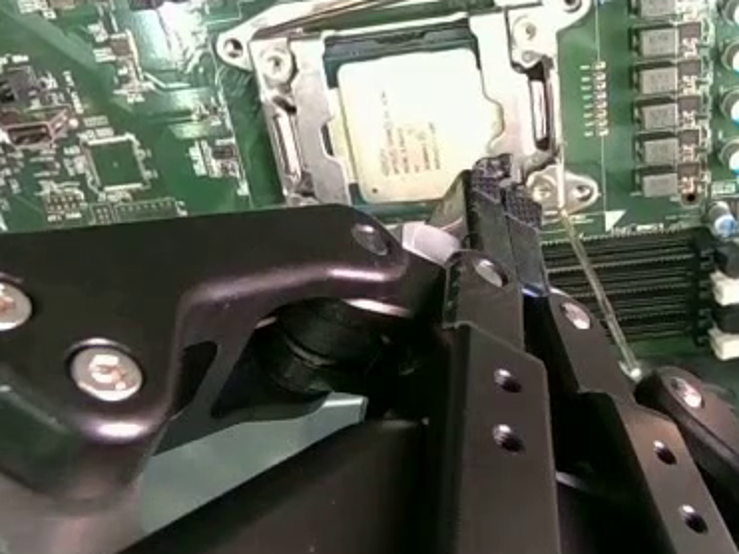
From the lens, the cpu cover near <291, 116> is about 225 mm away.
Between point <309, 220> and point <554, 234>, the greater distance from the camera belongs to point <554, 234>.
The cpu cover near <291, 116> and point <680, 82> sit about 109 mm from each other.
Measured from the camera, point <289, 357> is 115 mm away.
Of the pair point <90, 80> and point <78, 369>, the one farther out is point <90, 80>.
Point <680, 82> appears at a camera distance of 213 mm.
From the viewpoint of this photo, point <680, 8> is 203 mm away.
